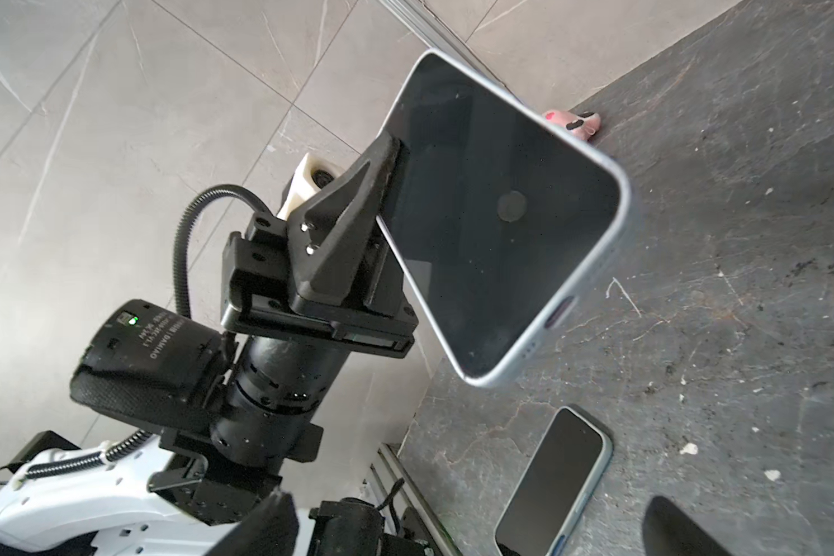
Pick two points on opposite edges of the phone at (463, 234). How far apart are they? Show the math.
Actual size: about 7.1 cm
Edge pixels: (420, 302), (539, 117)
Apparent size = sqrt((539 - 420)^2 + (302 - 117)^2) = 220 px
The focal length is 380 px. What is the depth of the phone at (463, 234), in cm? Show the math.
Distance from the camera = focal length * actual size / apparent size = 380 * 7.1 / 220 = 12.3 cm
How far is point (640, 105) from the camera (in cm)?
54.7
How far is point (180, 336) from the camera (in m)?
0.21
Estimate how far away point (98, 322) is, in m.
0.56
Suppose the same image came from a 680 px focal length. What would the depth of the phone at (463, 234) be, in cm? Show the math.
Distance from the camera = focal length * actual size / apparent size = 680 * 7.1 / 220 = 21.9 cm
